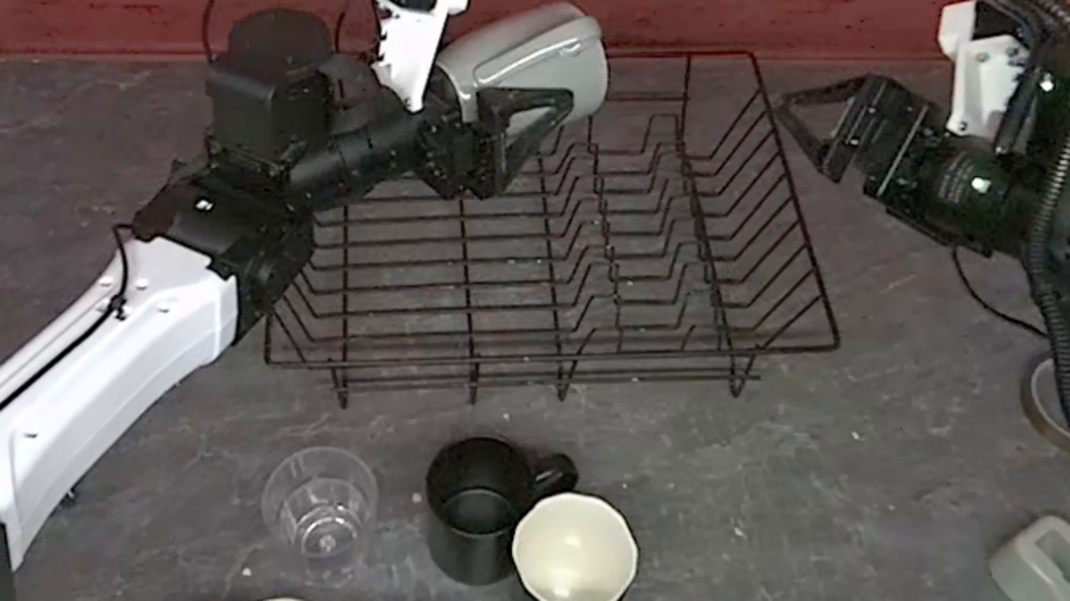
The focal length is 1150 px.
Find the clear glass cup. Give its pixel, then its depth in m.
(321, 506), 0.915 m
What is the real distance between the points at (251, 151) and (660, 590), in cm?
50.0
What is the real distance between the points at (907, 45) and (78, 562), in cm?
98.0
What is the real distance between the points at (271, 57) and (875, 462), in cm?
63.8
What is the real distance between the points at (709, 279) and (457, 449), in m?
0.32
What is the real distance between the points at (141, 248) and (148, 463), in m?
0.42
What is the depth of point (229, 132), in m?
0.62
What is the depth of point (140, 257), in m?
0.59
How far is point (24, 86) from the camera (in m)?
1.22
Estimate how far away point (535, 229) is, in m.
1.09
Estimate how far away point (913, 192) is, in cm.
67.9
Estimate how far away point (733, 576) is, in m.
0.89
